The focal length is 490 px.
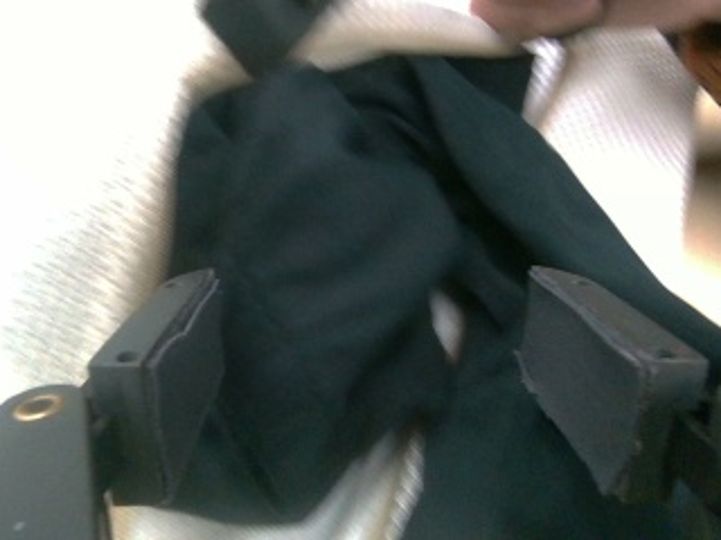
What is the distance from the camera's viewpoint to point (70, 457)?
5.6 cm

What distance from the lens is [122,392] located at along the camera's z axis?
0.220 feet

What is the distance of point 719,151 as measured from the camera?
0.921 ft

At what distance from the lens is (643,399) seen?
6.8 cm

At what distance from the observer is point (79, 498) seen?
0.165 ft

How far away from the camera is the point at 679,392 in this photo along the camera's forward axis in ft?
0.223

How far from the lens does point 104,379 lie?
0.067 metres

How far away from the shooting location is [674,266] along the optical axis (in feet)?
0.733
